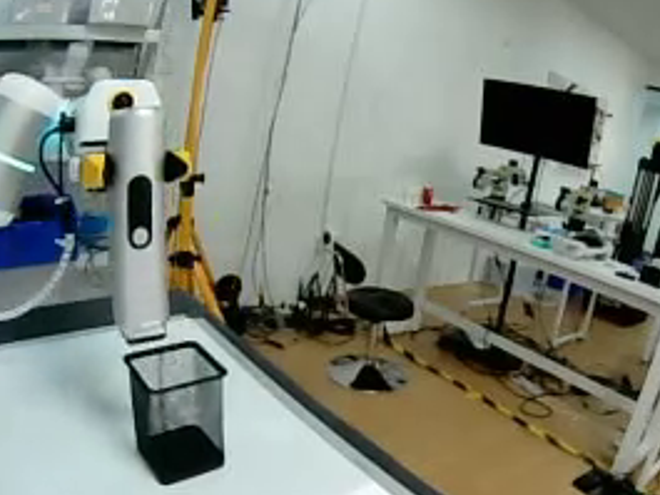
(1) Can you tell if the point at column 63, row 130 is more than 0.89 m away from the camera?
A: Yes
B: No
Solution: B
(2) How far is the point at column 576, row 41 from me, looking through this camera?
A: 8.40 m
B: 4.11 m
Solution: B
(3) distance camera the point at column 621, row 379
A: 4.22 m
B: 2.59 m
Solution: B
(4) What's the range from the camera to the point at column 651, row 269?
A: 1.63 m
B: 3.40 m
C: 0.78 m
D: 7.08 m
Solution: A
